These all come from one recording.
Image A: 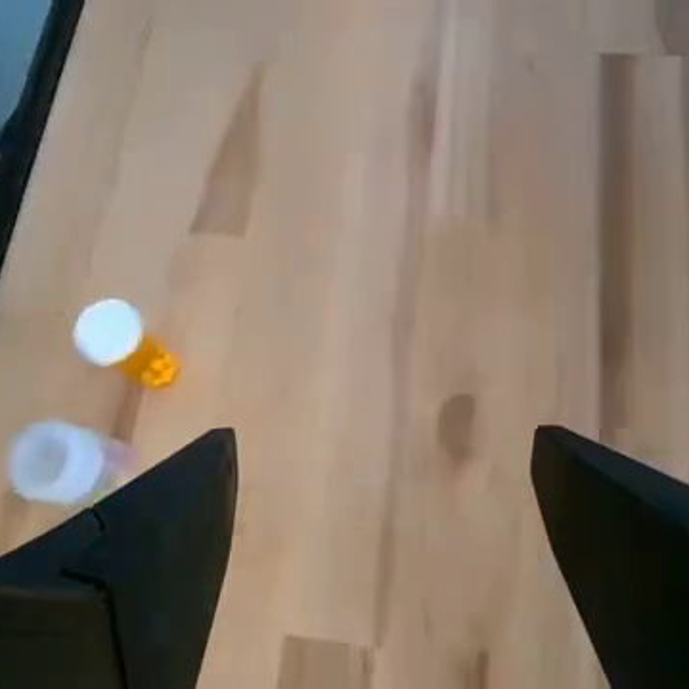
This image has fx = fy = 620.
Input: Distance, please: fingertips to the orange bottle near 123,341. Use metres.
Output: approx. 0.18 m
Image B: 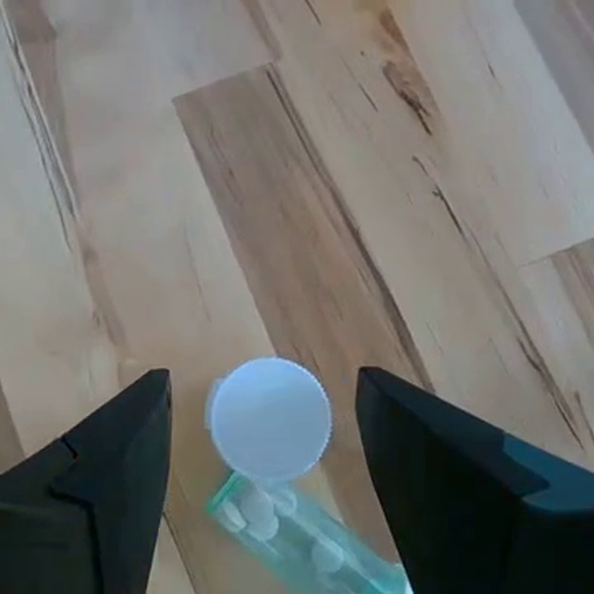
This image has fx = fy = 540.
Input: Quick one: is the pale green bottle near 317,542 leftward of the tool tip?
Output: no
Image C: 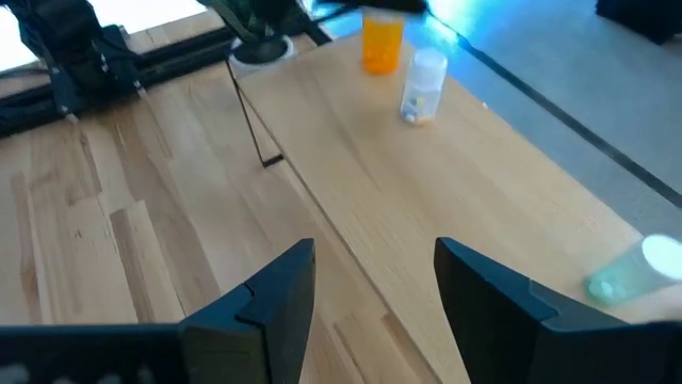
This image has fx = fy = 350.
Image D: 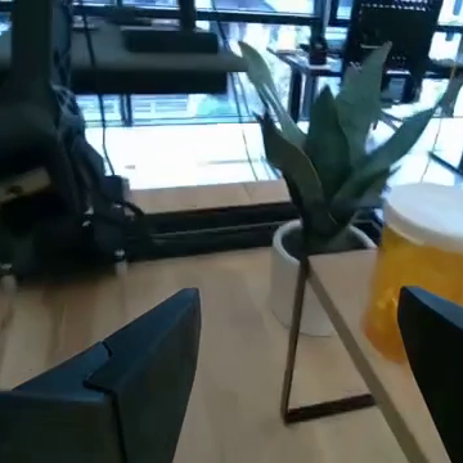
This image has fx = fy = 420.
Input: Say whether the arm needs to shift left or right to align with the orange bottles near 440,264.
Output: right
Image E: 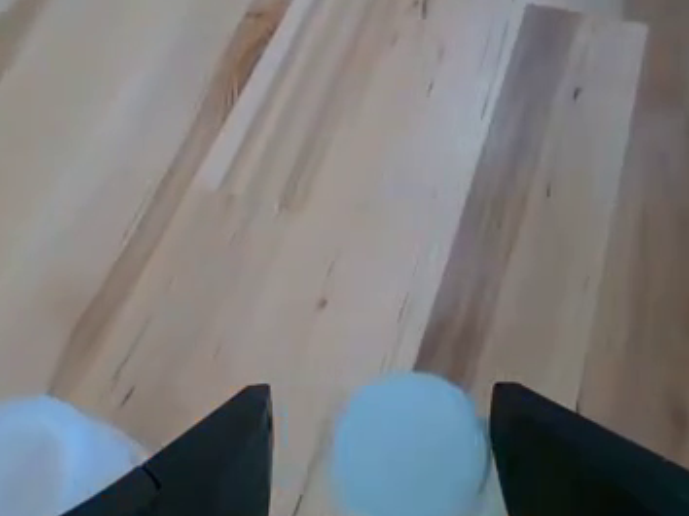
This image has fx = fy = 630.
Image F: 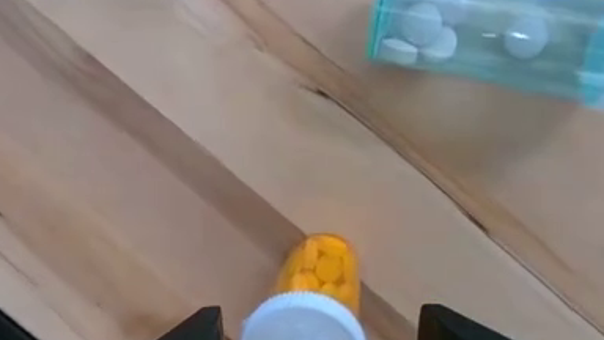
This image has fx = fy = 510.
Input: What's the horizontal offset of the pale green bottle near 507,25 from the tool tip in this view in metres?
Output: right by 0.05 m
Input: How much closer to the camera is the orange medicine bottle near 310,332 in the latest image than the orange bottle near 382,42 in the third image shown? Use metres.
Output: 0.24 m
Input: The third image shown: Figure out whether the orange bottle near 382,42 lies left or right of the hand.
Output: right
